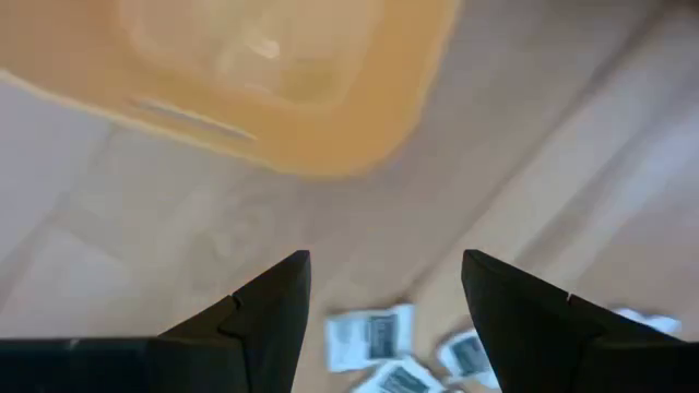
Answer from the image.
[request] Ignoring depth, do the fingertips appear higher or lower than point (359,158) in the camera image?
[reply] lower
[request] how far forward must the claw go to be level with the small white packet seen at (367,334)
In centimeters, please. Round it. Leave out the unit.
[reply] 9
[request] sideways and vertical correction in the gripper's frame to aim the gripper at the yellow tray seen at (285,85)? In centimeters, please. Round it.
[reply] left 4, up 5
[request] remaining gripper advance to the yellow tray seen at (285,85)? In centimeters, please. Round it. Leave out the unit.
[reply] 9
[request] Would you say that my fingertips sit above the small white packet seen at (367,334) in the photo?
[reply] yes
